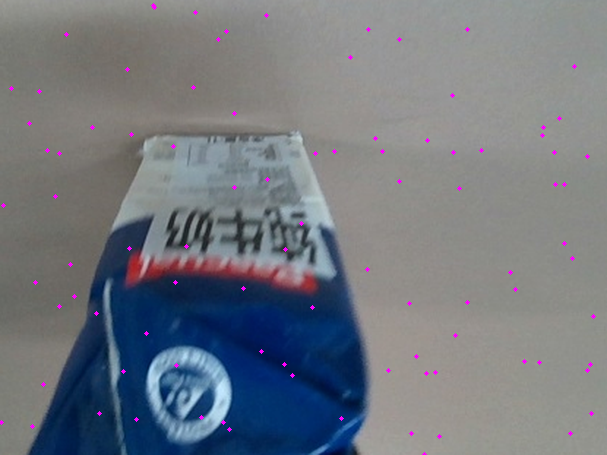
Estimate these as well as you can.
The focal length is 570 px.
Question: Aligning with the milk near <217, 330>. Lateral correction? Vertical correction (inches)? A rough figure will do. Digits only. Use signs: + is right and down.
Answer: [0, -2]

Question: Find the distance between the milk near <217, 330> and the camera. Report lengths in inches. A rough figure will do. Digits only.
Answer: 5

